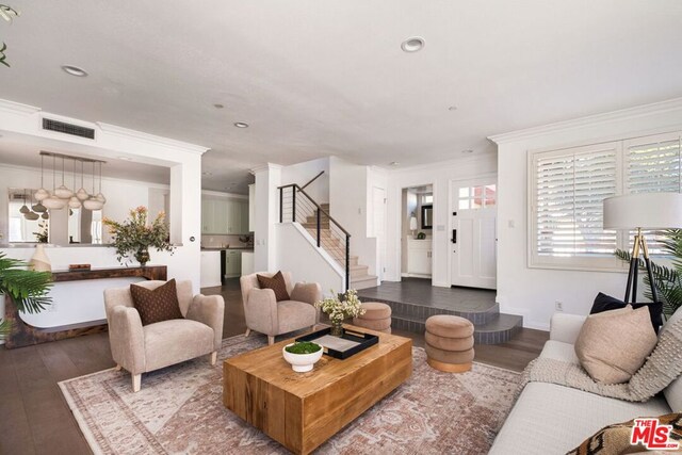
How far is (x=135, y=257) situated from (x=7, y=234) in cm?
391

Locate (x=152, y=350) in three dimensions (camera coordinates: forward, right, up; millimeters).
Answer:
(2711, -1552, -1011)

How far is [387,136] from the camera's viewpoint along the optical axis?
192 inches

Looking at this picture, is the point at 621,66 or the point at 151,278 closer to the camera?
the point at 621,66

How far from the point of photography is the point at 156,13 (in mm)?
2230

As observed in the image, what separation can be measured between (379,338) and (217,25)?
9.00 ft

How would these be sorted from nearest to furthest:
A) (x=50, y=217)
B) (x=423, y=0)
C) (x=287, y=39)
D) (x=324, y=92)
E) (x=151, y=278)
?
(x=423, y=0) → (x=287, y=39) → (x=324, y=92) → (x=151, y=278) → (x=50, y=217)

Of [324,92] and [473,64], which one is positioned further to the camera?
[324,92]

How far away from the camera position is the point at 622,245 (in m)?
3.94

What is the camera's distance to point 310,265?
6.00 metres

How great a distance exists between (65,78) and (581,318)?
5087mm

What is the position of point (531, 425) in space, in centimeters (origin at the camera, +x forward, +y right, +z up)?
(143, 83, -87)

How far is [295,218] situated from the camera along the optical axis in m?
7.13

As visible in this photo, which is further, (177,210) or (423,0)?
(177,210)

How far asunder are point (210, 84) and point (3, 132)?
2.61 meters

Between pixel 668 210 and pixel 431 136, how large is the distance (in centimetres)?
290

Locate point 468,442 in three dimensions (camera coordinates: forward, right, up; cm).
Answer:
(202, 78, -132)

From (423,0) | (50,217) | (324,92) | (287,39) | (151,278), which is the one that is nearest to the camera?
(423,0)

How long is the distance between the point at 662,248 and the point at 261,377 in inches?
175

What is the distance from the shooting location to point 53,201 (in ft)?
17.2

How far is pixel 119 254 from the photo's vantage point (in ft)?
15.3

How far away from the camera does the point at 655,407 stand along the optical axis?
1.57 meters

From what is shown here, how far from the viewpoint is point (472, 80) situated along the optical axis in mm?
3133
